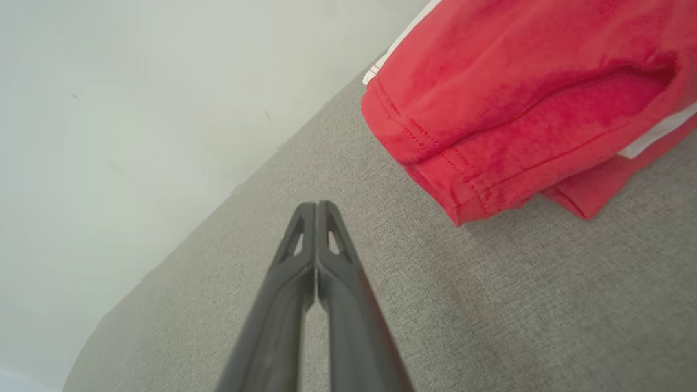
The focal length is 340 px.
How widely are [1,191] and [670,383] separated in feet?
2.86

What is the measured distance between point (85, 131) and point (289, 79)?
0.35 meters

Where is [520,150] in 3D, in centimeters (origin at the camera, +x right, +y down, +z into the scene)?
(7.8, -2.1, 15.7)

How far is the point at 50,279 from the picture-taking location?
2.219ft

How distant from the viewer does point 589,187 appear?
0.517 feet

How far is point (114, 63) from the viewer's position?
49.0cm

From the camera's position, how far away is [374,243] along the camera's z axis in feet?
0.77

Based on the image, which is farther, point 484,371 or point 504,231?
point 504,231

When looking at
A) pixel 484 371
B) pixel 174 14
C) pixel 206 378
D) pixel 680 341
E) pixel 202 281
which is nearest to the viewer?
pixel 680 341

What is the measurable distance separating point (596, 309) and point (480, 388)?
0.06 meters

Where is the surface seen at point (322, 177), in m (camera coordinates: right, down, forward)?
(-0.027, -0.019, 0.339)

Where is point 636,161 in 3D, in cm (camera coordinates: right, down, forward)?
(12.9, -1.5, 15.5)

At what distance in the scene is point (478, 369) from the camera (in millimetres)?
155

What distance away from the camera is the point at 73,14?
446 millimetres

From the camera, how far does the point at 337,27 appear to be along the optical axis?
524mm

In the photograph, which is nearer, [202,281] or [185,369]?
[185,369]

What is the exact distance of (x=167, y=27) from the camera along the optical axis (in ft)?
1.57

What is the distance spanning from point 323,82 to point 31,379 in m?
1.14

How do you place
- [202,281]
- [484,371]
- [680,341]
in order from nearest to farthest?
[680,341], [484,371], [202,281]

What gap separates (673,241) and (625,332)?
1.65 inches

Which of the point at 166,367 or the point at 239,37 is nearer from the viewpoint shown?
the point at 166,367

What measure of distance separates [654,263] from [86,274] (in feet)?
2.95

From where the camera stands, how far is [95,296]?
0.72 m
